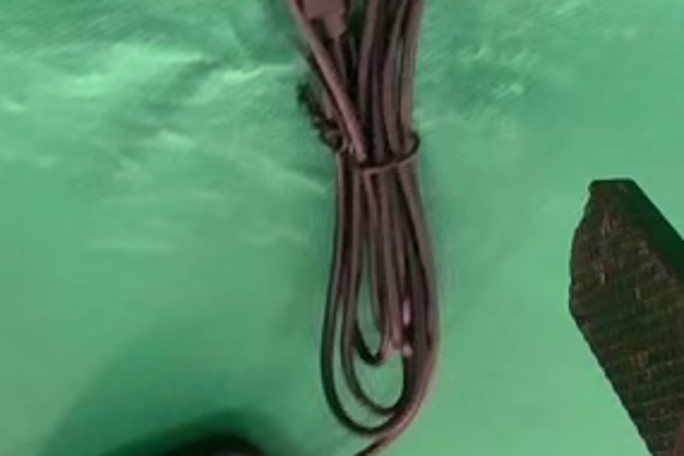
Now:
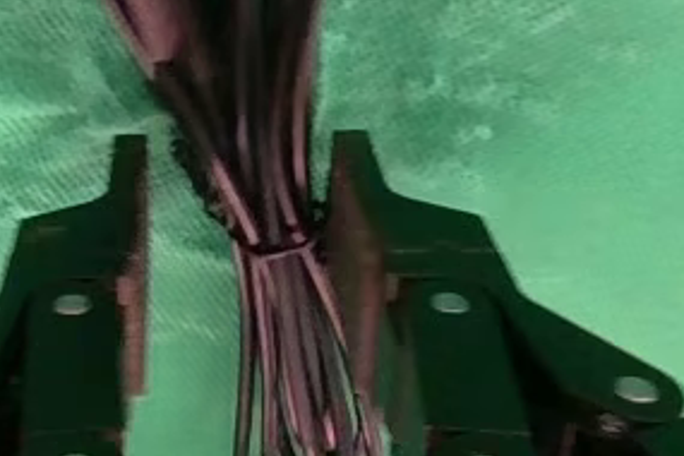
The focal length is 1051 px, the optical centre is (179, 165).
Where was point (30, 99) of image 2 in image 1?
[179, 49]
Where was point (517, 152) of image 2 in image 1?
[542, 105]
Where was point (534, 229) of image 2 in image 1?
[555, 166]
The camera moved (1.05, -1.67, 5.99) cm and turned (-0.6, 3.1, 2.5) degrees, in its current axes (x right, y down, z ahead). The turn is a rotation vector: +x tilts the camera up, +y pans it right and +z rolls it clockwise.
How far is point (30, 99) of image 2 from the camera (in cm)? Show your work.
In image 1: (179, 49)
Lens distortion: small
Corrected for the turn = (179, 49) rotated by (0.6, -3.1, -2.5) degrees = (117, 39)
Parallax in x = 117 - 30 = 87 px
Pixels from centre = 117 - 179 = -62 px
Depth = (focal length · move right - pixels from centre · move ahead) / parallax = (1051 · 1.05 - (-62) · 5.99) / 87 = (1103.55 - (-371.38)) / 87 = 1474.93 / 87 = 17.0 cm
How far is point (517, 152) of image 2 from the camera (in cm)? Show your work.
In image 1: (542, 105)
Lens distortion: small
Corrected for the turn = (542, 105) rotated by (0.6, -3.1, -2.5) degrees = (477, 81)
Parallax in y = 81 - 152 = -71 px
Pixels from centre = 81 - 165 = -84 px
Depth = (focal length · move down - pixels from centre · move ahead) / parallax = (1051 · (-1.67) - (-84) · 5.99) / (-71) = (-1755.17 - (-503.16)) / (-71) = -1252.01 / (-71) = 17.6 cm
